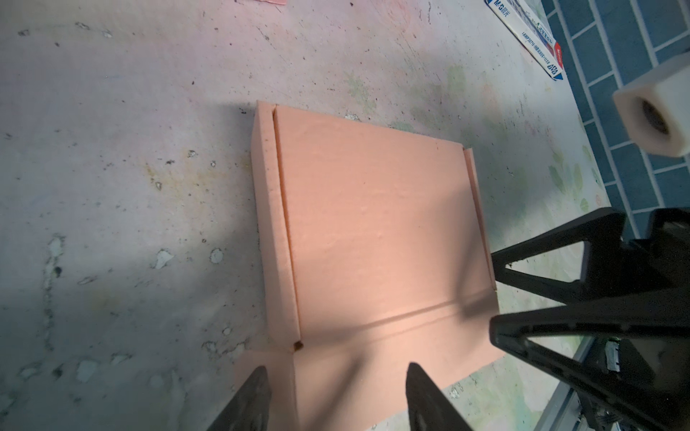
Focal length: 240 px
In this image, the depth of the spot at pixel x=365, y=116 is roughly 20 cm.
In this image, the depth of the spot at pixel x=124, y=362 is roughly 11 cm.
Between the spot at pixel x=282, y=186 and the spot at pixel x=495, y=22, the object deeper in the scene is the spot at pixel x=495, y=22.
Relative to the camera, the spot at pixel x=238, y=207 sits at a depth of 14 cm.
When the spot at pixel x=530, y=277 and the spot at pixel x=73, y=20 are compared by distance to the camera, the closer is the spot at pixel x=73, y=20.
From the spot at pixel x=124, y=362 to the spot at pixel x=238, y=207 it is 8 cm.
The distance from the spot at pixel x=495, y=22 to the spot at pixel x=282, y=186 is 43 cm.
